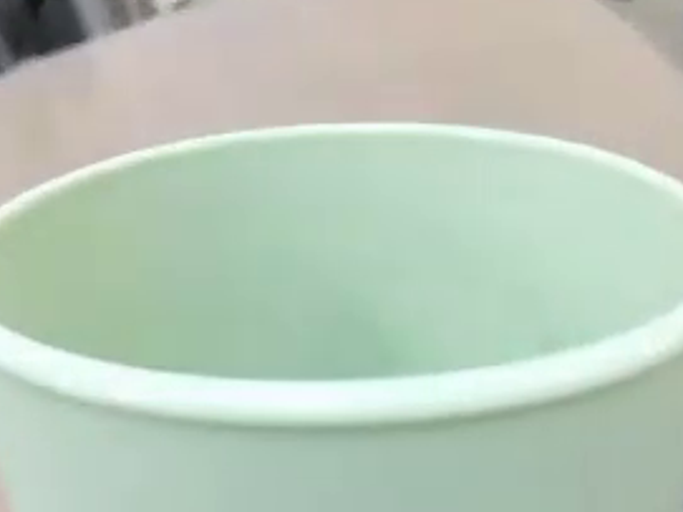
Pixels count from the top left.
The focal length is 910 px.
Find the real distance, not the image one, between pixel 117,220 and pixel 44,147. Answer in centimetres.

71.1

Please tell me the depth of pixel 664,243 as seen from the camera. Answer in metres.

0.100

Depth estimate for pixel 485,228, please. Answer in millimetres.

125

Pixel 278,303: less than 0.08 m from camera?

Nope.

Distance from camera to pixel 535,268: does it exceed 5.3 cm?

Yep.

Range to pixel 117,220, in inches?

4.5

